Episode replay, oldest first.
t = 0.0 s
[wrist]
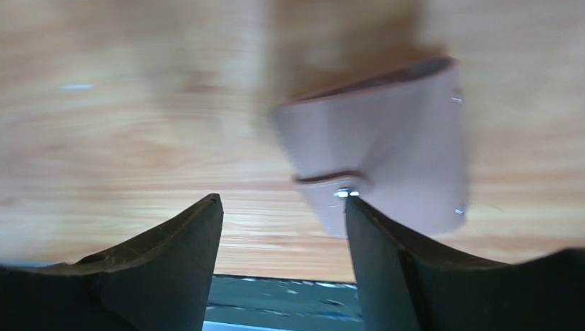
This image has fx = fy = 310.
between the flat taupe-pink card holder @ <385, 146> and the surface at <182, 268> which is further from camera flat taupe-pink card holder @ <385, 146>
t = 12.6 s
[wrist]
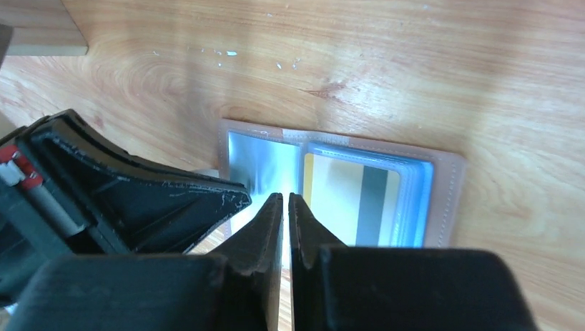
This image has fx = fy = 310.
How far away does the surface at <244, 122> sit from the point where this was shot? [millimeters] 212
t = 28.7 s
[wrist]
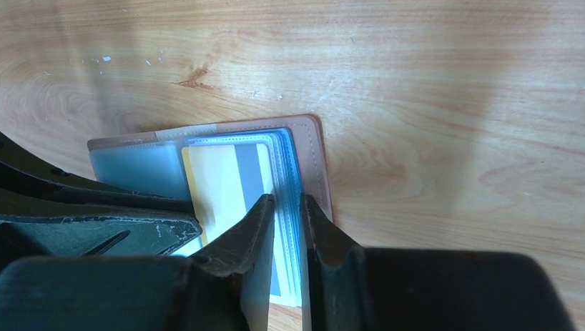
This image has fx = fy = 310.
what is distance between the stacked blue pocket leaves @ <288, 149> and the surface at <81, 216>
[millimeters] 105
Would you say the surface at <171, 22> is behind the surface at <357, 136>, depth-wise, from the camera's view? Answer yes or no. yes
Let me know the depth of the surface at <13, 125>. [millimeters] 289
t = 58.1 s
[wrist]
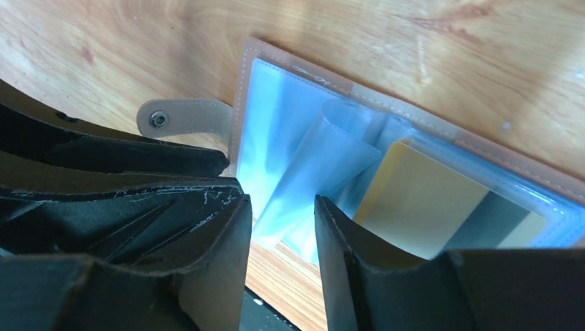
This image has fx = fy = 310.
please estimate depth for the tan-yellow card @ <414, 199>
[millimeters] 125
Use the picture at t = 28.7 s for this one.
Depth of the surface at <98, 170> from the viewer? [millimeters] 207
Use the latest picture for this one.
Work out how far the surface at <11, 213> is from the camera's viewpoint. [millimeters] 100
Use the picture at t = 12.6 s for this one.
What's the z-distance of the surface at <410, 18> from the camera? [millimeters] 144
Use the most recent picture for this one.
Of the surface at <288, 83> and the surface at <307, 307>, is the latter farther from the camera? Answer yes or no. yes
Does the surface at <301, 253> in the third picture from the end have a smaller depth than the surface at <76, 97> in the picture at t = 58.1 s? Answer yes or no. yes
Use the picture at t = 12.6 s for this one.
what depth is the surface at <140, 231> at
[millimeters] 175
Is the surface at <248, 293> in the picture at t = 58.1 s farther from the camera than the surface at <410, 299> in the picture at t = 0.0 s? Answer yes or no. yes
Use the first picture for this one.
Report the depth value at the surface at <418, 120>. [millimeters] 143
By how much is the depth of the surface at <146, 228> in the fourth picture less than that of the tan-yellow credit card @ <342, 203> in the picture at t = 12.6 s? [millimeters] 47
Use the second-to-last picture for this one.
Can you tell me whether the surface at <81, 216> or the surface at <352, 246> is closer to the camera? surface at <352, 246>
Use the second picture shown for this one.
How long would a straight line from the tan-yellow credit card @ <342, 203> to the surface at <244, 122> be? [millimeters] 87
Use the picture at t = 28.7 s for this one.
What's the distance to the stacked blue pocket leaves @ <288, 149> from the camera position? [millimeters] 144
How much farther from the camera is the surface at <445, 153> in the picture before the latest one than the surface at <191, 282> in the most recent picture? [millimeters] 61
